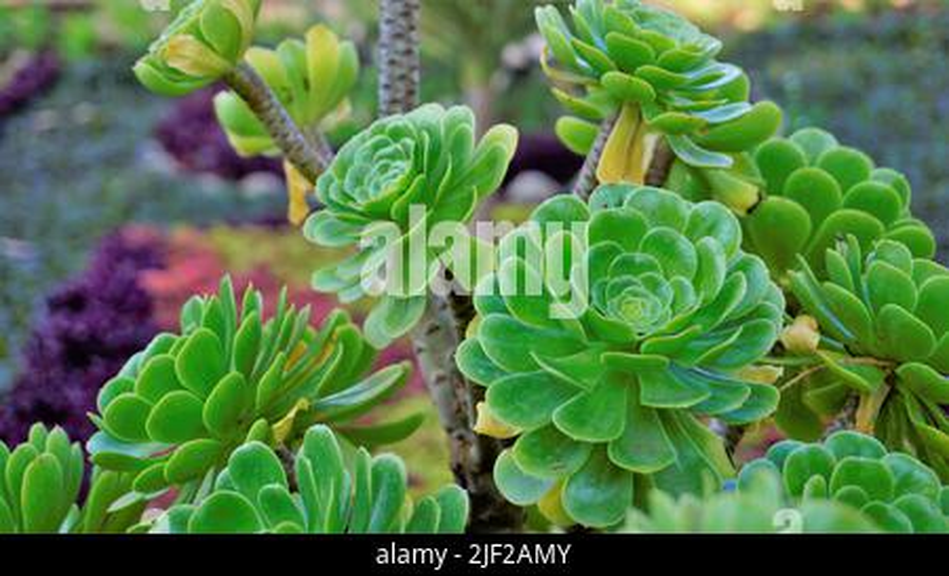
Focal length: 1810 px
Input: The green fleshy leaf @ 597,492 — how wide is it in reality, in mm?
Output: around 29 millimeters
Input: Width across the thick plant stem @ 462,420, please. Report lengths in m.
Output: around 0.020 meters
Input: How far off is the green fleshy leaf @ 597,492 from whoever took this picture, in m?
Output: around 0.810 meters
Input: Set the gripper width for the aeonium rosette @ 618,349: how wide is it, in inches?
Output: around 6.0 inches
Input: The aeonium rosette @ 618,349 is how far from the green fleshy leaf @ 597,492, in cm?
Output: around 6.5 centimeters
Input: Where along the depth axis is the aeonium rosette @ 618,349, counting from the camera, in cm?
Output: around 81.8 centimeters
